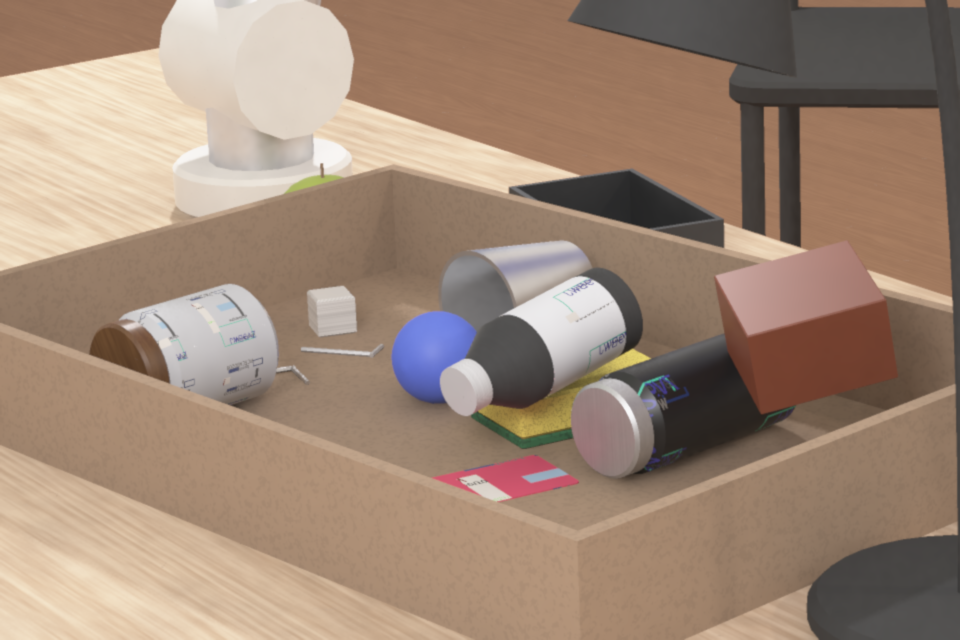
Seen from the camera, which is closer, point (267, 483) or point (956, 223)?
point (956, 223)

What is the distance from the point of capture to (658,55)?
5785 millimetres

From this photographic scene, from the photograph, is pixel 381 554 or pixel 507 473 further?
pixel 507 473

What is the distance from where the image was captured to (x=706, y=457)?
5.891 feet

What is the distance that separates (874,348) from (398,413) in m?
0.319

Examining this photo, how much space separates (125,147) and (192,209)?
240mm

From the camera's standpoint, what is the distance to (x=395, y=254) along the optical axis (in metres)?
2.176

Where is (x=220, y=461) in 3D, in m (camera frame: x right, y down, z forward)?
(-0.143, 0.078, 1.702)

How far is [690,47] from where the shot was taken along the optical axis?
1306 mm

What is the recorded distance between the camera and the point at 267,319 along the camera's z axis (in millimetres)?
1894

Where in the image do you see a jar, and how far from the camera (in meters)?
(665,410), 1.747 meters

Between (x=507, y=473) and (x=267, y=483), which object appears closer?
(x=267, y=483)

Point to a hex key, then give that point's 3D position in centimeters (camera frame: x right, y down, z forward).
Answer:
(343,351), at (-8.8, 2.0, 200.0)

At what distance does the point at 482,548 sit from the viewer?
1.547 meters

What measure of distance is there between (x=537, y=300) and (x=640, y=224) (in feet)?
1.472

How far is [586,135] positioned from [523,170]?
2831 millimetres

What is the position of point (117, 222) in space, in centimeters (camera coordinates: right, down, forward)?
(-27.3, -7.3, 233.2)

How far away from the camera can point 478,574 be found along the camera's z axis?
1.555 meters

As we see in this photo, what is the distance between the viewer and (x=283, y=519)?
167.1 cm
